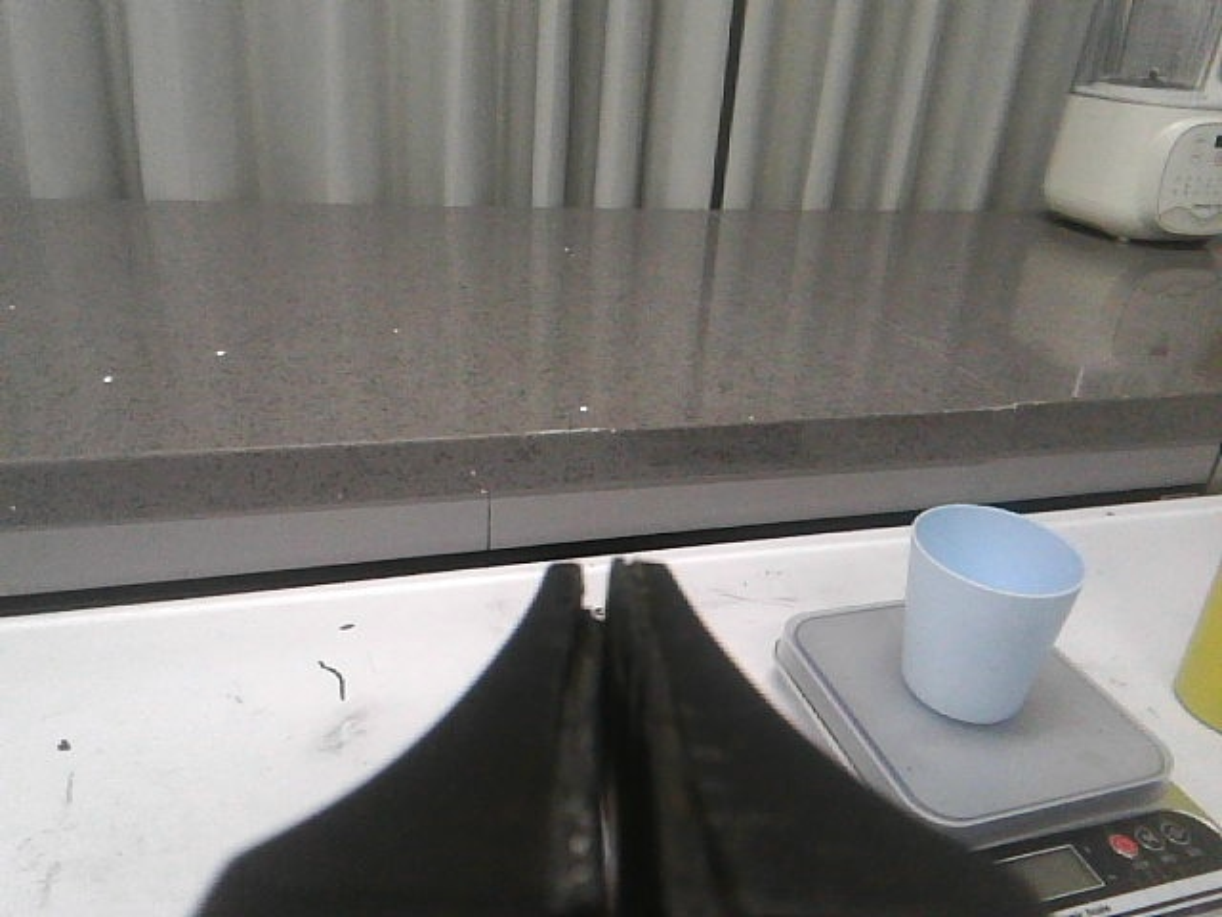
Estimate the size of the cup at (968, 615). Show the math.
True span ~ 10.2 cm
Edges: (926, 704), (1017, 514)
Span in pixels = sqrt((1017 - 926)**2 + (704 - 514)**2) = 211 px
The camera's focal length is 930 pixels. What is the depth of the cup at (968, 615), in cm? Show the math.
Depth = focal length * true span / span in pixels = 930 * 10.2 / 211 = 45.0 cm
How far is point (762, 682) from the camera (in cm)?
52.0
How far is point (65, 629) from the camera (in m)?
0.524
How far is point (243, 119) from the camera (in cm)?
107.9
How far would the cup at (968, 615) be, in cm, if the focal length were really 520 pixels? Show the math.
Depth = focal length * true span / span in pixels = 520 * 10.2 / 211 = 25.1 cm
